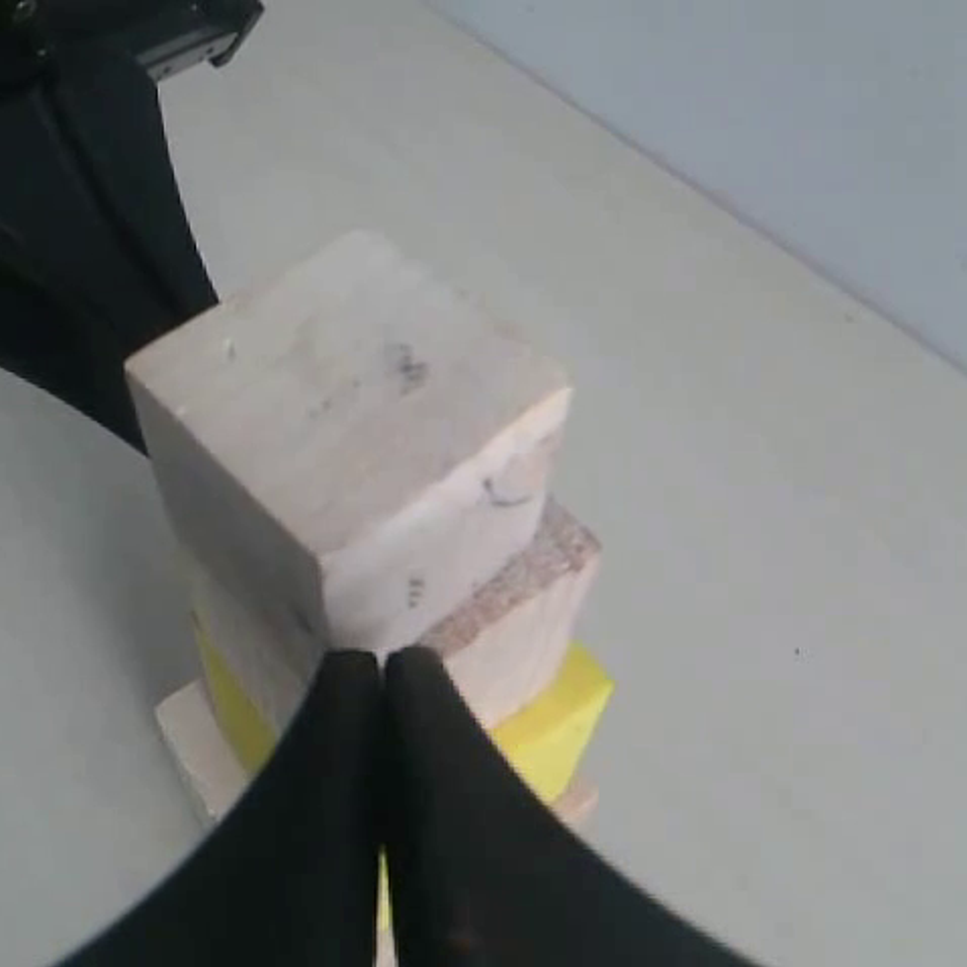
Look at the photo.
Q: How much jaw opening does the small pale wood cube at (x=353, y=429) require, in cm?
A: 5.2
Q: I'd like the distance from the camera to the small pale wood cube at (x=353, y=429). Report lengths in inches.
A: 4.5
